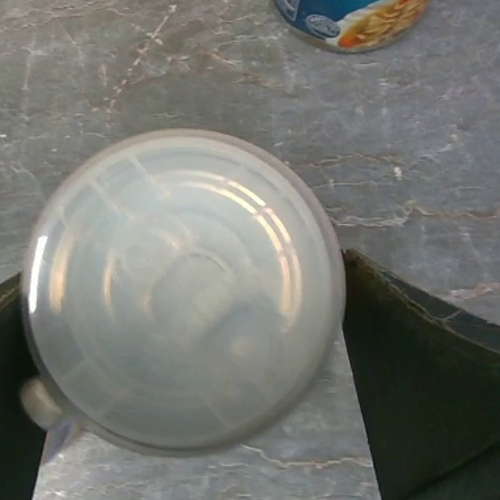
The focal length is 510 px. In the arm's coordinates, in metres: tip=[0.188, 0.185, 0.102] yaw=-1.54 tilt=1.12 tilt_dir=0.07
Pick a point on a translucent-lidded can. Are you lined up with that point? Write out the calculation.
Translucent-lidded can: at (182, 280)
Spot straight below the gripper: (204, 267)
Gap right in the picture ≈ 0.001 m
Gap up in the picture ≈ -0.008 m
Picture right, in the arm's axes = (cos(yaw), sin(yaw)) = (cos(-1.54), sin(-1.54)) = (0.031, -1.000)
Picture up, in the arm's axes = (-sin(yaw), cos(yaw)) = (1.000, 0.031)
Move = gap right · picture right + gap up · picture up = 0.001 · (0.031, -1.000) + (-0.008) · (1.000, 0.031) = (-0.008, -0.001) m
Target = tip + move = (0.188, 0.185) + (-0.008, -0.001) = (0.180, 0.184) m
Length of the move = √((-0.008)² + (-0.001)²) = 0.008 m
Lined up (within 0.02 m)? 0.008 < 0.02, so yes
